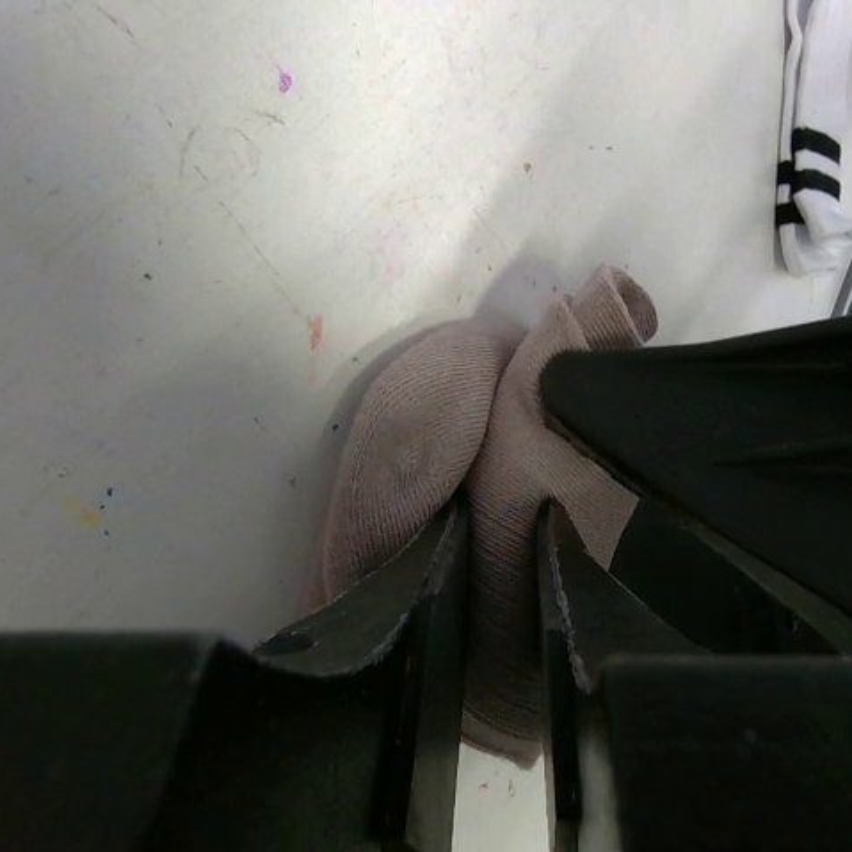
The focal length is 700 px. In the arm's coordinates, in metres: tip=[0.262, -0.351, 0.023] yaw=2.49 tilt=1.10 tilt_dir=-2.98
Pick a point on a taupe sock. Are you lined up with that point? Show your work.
Taupe sock: at (525, 466)
Where the gripper would land if it went straight down: (505, 514)
Error right in the picture ≈ -0.003 m
Error up in the picture ≈ 0.012 m
Picture right, in the arm's axes = (cos(yaw), sin(yaw)) = (cos(2.49), sin(2.49)) = (-0.795, 0.606)
Picture up, in the arm's axes = (-sin(yaw), cos(yaw)) = (-0.606, -0.795)
Move = error right * picture right + error up * picture up = -0.003 * (-0.795, 0.606) + 0.012 * (-0.606, -0.795) = (-0.005, -0.011) m
Goal = tip + move = (0.262, -0.351) + (-0.005, -0.011) = (0.257, -0.362) m
Length of the move = sqrt((-0.005)^2 + (-0.011)^2) = 0.012 m
Lined up (within 0.02 m)? 0.012 < 0.02, so yes
